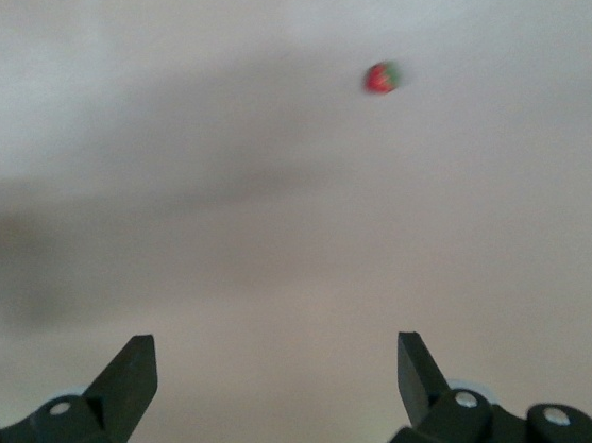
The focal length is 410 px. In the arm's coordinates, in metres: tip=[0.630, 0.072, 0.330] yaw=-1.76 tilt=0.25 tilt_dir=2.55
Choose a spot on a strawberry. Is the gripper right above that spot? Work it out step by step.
Strawberry: at (383, 75)
Spot straight below the gripper: (320, 143)
Offset right in the picture ≈ 0.068 m
Offset up in the picture ≈ 0.077 m
Picture right, in the arm's axes = (cos(yaw), sin(yaw)) = (cos(-1.76), sin(-1.76)) = (-0.188, -0.982)
Picture up, in the arm's axes = (-sin(yaw), cos(yaw)) = (0.982, -0.188)
Move = offset right * picture right + offset up * picture up = 0.068 * (-0.188, -0.982) + 0.077 * (0.982, -0.188) = (0.063, -0.081) m
Goal = tip + move = (0.630, 0.072) + (0.063, -0.081) = (0.693, -0.009) m
Length of the move = sqrt(0.063^2 + (-0.081)^2) = 0.103 m
Lined up (within 0.02 m)? 0.103 >= 0.02, so no
